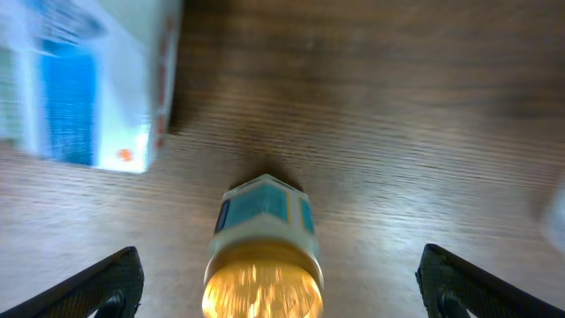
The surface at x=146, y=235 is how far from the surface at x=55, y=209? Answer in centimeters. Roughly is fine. ~4 cm
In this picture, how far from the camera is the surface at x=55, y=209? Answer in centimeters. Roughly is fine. 14 cm from the camera.
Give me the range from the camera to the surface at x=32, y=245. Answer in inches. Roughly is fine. 6 in or so.
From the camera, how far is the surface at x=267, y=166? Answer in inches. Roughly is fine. Somewhere near 5 in.
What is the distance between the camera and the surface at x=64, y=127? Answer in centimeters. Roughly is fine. About 9 cm from the camera.
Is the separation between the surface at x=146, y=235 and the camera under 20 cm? yes
